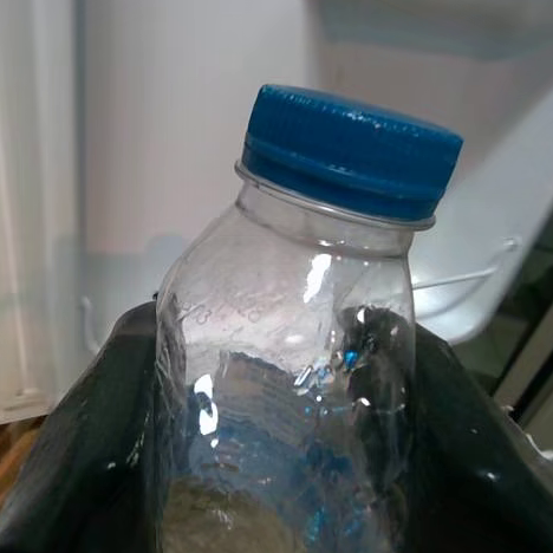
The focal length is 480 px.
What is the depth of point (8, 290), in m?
0.213
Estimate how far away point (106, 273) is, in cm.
26.3
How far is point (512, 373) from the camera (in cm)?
103.7
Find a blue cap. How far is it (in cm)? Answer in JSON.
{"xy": [350, 155], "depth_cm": 6.2}
